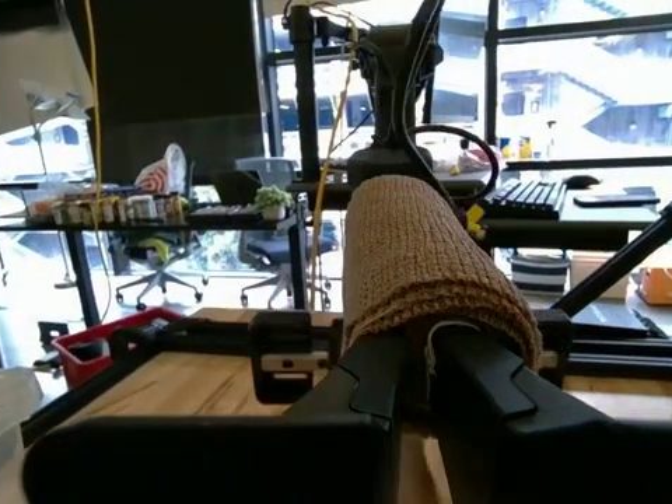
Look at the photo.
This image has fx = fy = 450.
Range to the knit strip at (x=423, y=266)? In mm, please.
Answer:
Approximately 97 mm.
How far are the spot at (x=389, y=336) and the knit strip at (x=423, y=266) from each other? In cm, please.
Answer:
Approximately 2 cm.
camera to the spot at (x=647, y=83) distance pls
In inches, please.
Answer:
Approximately 111 in.
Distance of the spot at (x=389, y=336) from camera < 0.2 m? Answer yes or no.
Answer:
Yes.
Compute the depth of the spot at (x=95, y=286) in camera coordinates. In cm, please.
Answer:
Approximately 312 cm.
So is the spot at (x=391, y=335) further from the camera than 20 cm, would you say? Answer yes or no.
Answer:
No.
